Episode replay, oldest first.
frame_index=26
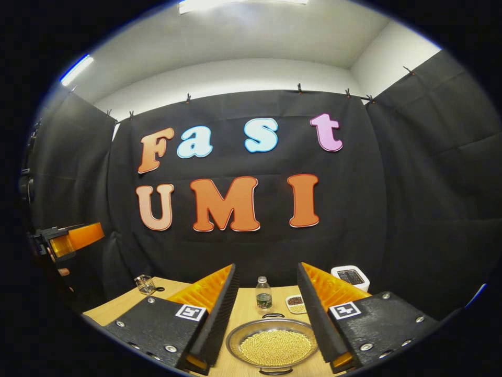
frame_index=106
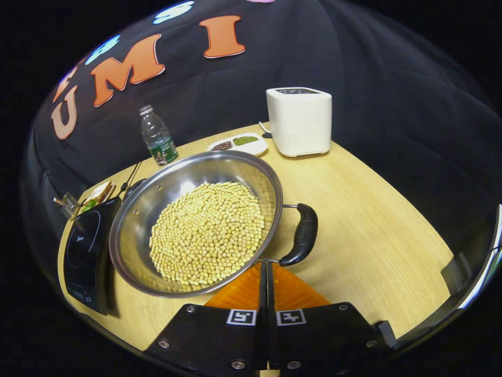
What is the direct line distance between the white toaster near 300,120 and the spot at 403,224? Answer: approximately 27.8cm
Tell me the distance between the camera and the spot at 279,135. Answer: approximately 33.6cm
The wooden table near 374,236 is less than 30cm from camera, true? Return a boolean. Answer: true
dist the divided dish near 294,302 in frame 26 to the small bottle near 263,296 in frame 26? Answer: approximately 19.5cm
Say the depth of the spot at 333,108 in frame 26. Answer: approximately 89.2cm
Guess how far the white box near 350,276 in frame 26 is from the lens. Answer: approximately 45.6cm
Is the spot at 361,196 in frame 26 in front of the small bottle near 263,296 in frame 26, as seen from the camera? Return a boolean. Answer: false
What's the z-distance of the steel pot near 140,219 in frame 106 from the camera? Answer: approximately 24.1cm
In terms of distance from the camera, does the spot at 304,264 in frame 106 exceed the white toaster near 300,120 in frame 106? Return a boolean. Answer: false
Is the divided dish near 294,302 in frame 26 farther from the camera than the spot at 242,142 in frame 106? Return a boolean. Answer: true
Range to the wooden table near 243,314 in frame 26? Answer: approximately 47.7cm
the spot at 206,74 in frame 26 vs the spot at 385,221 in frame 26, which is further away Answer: the spot at 206,74 in frame 26
